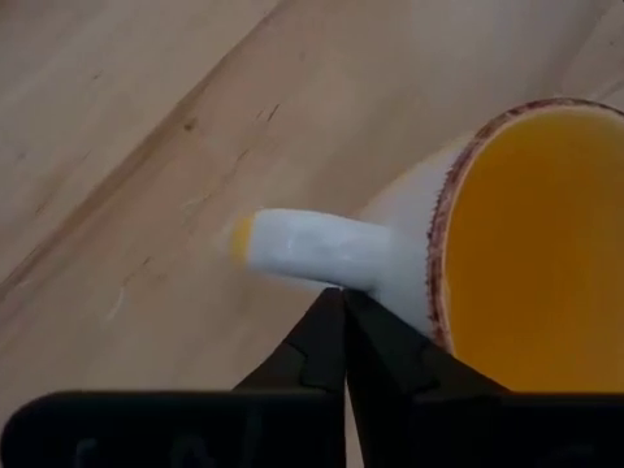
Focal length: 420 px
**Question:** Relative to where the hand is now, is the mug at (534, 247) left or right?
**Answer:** right

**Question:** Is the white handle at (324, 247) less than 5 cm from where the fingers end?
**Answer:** yes

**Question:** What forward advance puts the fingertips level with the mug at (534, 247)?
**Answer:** about 0.7 in

